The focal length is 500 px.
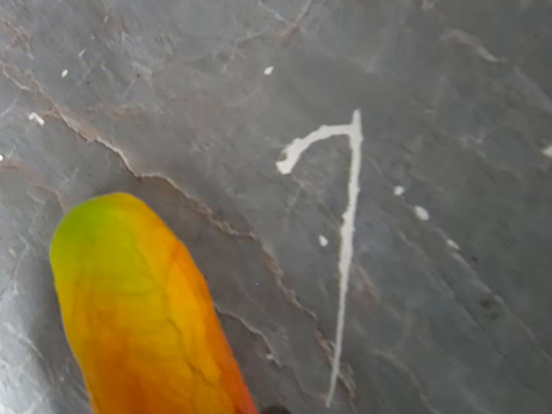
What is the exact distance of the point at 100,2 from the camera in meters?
0.130

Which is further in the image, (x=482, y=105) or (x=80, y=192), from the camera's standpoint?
(x=482, y=105)

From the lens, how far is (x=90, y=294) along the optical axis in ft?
0.322

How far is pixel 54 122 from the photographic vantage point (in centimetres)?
12.7

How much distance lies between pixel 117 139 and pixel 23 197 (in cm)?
3.1

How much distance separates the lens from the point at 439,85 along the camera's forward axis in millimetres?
150

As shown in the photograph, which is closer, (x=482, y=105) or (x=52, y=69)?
(x=52, y=69)

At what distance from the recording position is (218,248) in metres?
0.137

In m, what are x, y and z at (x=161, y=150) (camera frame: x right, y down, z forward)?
(-0.031, -0.014, 0.134)

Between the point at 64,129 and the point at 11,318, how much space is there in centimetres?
5.1

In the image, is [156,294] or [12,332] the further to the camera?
[12,332]

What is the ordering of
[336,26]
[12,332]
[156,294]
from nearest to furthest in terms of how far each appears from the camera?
1. [156,294]
2. [12,332]
3. [336,26]

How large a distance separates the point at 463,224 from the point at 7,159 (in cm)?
12.0

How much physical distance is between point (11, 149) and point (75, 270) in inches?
1.88

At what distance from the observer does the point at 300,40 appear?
5.61 inches

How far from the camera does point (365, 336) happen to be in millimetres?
145

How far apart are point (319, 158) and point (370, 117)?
17 millimetres

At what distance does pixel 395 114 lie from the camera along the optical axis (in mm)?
148

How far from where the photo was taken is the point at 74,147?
0.128 m

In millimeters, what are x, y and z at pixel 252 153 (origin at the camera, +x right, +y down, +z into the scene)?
(-7, -14, 139)

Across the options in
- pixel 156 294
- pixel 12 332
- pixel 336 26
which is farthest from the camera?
pixel 336 26

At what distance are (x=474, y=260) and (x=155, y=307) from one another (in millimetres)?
87

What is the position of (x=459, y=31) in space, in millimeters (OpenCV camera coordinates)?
(45, -45, 152)
